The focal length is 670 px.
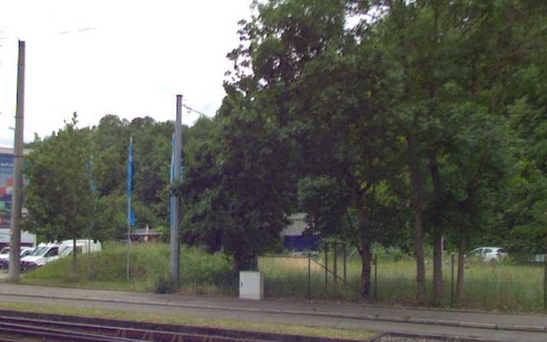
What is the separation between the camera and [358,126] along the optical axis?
73.5 feet

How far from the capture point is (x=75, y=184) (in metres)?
30.5

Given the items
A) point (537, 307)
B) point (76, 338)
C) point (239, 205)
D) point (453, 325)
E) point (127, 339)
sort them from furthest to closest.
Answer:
1. point (239, 205)
2. point (537, 307)
3. point (453, 325)
4. point (127, 339)
5. point (76, 338)

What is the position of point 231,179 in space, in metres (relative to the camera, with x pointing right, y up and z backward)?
(-1.57, -0.32, -24.75)

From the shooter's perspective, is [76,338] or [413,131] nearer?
[76,338]

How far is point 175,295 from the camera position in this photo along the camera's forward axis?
83.8 ft

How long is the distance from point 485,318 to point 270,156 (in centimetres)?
766

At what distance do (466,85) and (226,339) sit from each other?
13583mm

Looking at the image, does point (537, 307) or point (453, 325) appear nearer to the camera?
point (453, 325)

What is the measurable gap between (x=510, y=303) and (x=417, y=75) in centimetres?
724

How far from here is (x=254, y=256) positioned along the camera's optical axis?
2671 cm

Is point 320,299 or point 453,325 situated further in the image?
point 320,299

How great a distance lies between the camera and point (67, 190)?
2925 centimetres

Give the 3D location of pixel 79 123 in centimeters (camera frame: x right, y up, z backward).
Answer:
(-908, 221, -3078)

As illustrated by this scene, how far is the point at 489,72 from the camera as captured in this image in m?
20.0

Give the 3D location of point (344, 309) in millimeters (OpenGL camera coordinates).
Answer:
(2117, -4139, -21055)

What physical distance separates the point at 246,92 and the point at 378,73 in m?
4.43

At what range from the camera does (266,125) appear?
22100mm

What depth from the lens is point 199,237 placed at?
25.8 metres

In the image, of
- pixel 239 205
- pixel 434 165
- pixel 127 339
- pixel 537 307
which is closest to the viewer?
pixel 127 339

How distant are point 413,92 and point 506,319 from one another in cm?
728

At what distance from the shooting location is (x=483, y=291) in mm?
21826

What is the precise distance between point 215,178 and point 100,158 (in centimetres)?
708
